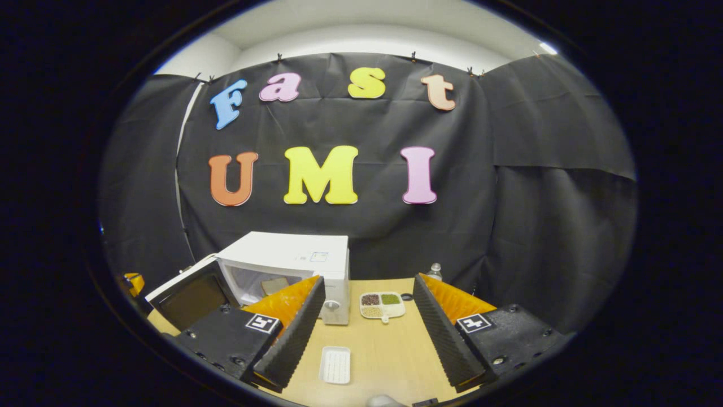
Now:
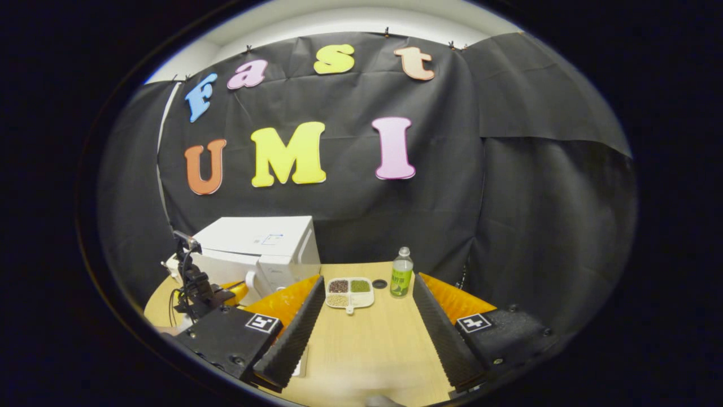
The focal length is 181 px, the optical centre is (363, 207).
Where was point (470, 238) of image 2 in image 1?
[482, 256]
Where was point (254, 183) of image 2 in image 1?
[286, 199]
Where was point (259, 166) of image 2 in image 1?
[292, 184]
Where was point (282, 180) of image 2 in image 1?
[315, 199]
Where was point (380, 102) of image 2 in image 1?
[408, 130]
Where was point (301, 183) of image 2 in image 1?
[333, 204]
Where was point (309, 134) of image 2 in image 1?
[343, 157]
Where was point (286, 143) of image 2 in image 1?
[320, 164]
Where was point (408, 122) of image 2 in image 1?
[432, 152]
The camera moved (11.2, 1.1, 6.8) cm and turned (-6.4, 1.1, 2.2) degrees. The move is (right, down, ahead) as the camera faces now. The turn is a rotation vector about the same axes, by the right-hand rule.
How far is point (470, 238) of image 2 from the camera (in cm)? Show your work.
Match in image 1: (482, 256)
Lens distortion: too large to triangulate
Estimated depth ≈ 83.0 cm
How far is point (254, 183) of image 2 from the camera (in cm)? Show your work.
Match in image 1: (286, 199)
Lens distortion: too large to triangulate
Estimated depth ≈ 69.7 cm
